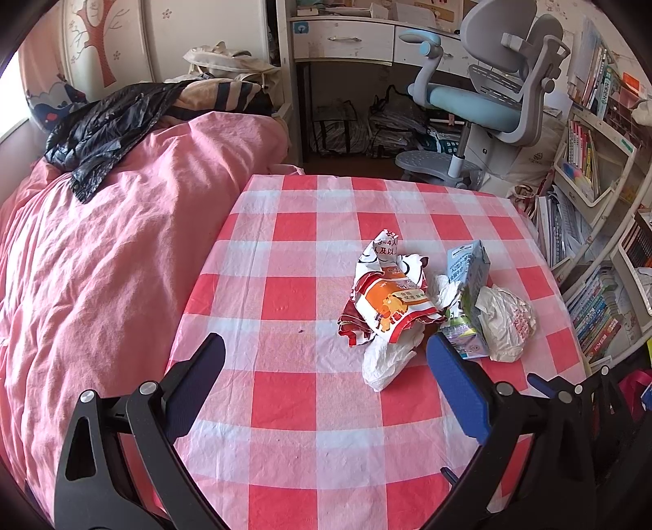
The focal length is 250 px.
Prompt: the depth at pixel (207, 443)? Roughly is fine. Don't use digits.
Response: Six inches.

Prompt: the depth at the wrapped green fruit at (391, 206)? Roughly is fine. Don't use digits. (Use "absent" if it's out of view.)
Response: absent

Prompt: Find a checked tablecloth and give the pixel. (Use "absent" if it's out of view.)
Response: (285, 407)

